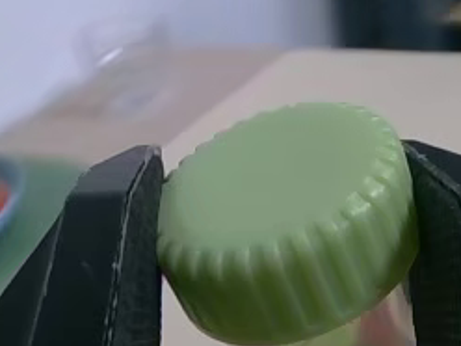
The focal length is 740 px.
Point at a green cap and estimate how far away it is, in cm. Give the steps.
Location: (289, 224)
Opposite edges: (160, 257), (411, 194)
Apparent size = √((411 - 160)² + (257 - 194)²) = 259 px
Actual size ≈ 2.9 cm
Depth = focal length × actual size / apparent size = 740 × 2.9 / 259 = 8.3 cm
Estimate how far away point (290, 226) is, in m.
0.077
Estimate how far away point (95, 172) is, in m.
0.089
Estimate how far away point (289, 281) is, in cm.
7.5
